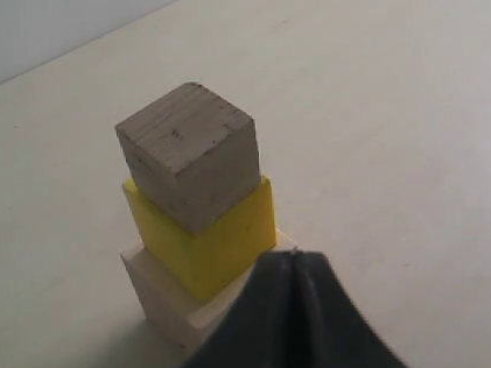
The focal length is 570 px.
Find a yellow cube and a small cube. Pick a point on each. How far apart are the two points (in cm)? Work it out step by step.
Yellow cube: pixel (207, 260), depth ~ 31.3 cm
Small cube: pixel (189, 144), depth ~ 26.8 cm
Gap in the image plane ~ 6.3 cm
Depth gap = 31.3 - 26.8 = 4.5 cm
Straight-line distance = sqrt(gap in the image plane**2 + depth gap**2) = sqrt(6.3**2 + 4.5**2) = 7.7 cm
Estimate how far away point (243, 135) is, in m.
0.283
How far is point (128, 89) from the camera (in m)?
0.630
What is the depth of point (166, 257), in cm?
33.9
